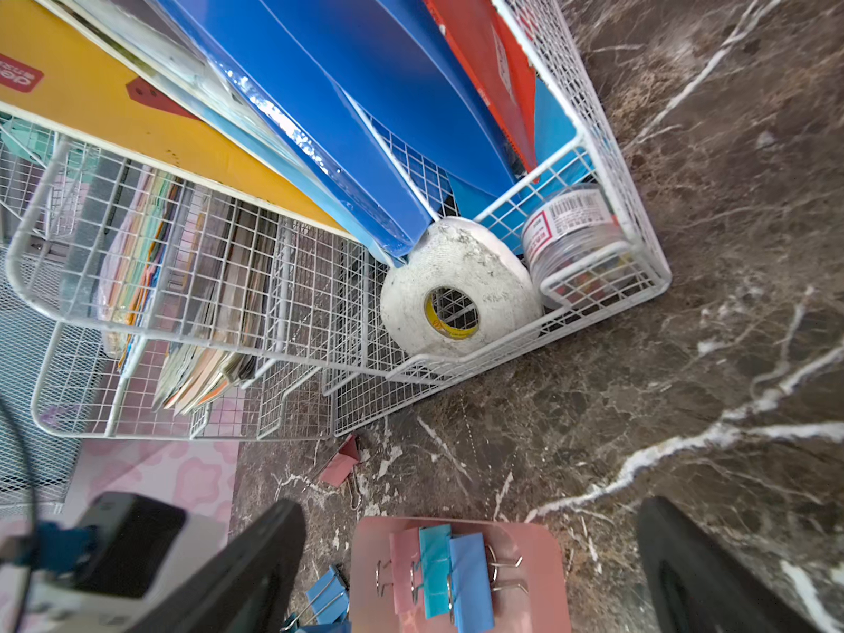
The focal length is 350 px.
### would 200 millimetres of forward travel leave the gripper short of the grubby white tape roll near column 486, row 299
No

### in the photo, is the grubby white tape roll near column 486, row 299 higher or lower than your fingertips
Higher

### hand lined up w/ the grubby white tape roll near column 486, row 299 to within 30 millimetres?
Yes

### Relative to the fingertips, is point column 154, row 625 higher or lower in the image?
Lower

